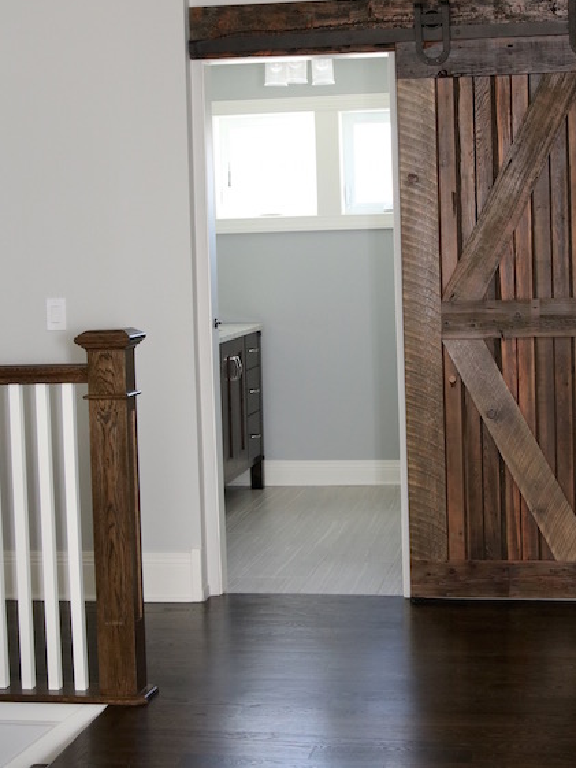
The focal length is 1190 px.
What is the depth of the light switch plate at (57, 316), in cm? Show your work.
Endpoints: (55, 298), (56, 331)
Real size ≈ 12.8 cm
Size in pixels = sqrt((56 - 55)^2 + (331 - 298)^2) = 33 px
Distance from the camera = focal length * real size / size in pixels = 1190 * 12.8 / 33 = 461.6 cm
